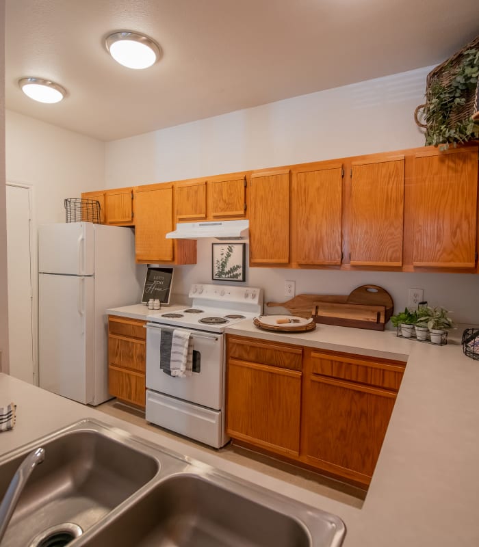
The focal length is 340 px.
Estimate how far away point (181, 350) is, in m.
2.545
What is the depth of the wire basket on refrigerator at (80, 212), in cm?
370.5
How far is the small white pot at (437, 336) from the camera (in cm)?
201.2
